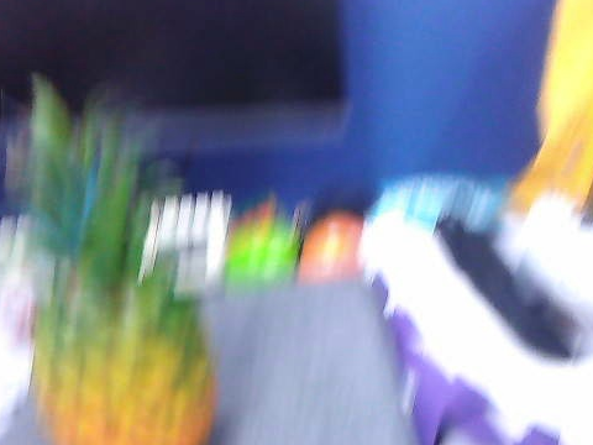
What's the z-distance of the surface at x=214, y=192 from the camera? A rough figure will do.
78cm.
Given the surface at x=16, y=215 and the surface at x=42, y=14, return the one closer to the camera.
The surface at x=42, y=14.
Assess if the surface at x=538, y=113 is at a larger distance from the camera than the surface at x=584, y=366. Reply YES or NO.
YES.
